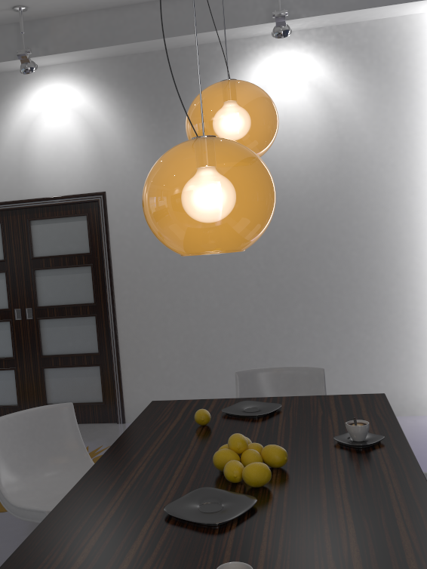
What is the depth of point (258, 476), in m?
2.054
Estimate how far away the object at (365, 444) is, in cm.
245.0
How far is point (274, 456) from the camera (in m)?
2.213
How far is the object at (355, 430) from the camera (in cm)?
245.5
